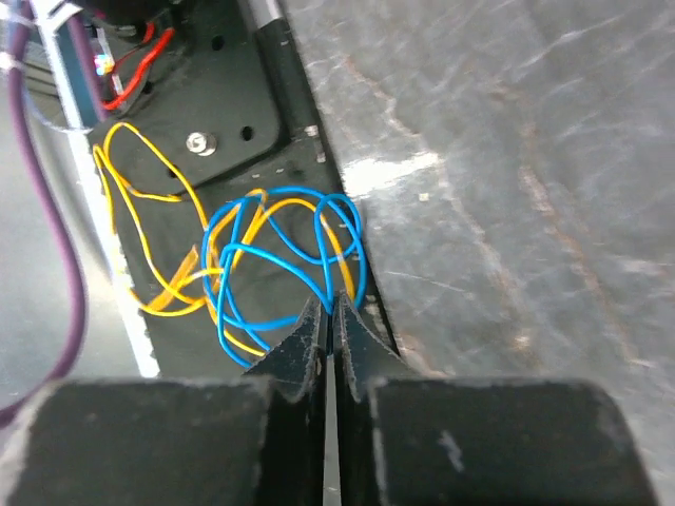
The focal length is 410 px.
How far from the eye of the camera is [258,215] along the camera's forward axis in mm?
175

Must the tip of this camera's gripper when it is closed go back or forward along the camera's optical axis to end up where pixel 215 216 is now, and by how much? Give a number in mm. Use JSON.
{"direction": "forward", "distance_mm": 32}

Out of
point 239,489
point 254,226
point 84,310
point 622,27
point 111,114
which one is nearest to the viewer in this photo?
point 239,489

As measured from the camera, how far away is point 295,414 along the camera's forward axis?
0.04 metres

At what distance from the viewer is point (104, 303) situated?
21.2 centimetres

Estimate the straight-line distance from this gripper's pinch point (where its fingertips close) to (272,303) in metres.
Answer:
0.04

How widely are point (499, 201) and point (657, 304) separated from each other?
0.06 m

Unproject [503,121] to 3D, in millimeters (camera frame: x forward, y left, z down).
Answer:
(142, -58, -46)

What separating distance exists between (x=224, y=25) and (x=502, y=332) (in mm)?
163

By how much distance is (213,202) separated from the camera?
0.602 feet

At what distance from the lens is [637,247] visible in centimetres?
13.1

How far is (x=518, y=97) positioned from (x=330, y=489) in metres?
0.13

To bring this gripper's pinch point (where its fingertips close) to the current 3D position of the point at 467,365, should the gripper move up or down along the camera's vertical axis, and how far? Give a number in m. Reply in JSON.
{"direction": "down", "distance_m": 0.023}

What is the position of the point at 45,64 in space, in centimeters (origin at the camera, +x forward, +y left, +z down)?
(21.6, 15.3, -10.0)

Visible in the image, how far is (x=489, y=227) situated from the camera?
146 mm

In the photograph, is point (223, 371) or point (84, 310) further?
point (84, 310)

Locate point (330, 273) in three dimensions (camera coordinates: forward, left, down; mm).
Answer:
(163, 2, 8)

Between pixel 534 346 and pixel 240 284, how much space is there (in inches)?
4.69

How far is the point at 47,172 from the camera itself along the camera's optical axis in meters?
0.22

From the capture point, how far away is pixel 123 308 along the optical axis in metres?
0.21

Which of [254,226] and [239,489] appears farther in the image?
[254,226]

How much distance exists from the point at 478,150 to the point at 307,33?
0.273ft

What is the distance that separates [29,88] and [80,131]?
0.04 metres

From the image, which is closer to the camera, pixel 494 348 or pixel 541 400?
pixel 541 400

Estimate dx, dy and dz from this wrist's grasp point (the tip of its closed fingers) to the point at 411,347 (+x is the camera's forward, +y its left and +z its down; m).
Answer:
(0.010, -0.032, 0.018)

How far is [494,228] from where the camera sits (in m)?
0.15

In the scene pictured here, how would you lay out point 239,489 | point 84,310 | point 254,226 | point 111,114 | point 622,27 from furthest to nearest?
point 84,310 > point 111,114 > point 254,226 > point 622,27 > point 239,489
